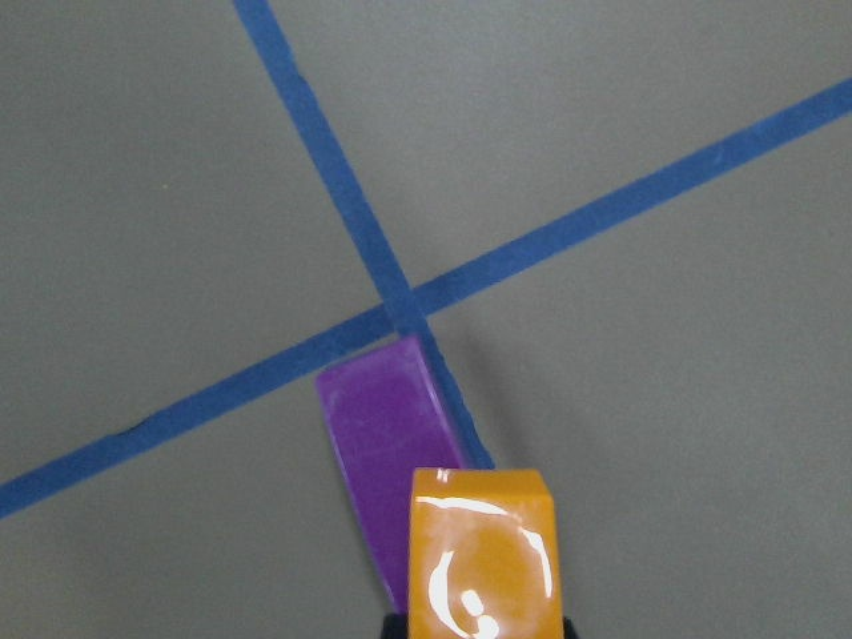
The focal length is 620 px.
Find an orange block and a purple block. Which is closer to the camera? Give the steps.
Orange block: at (483, 575), depth ≈ 12.8 cm
Purple block: at (392, 429), depth ≈ 17.2 cm
Compare the depths: 12.8 < 17.2
Closer: orange block
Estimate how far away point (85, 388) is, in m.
0.199
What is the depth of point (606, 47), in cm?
19.4
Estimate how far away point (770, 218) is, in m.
0.192
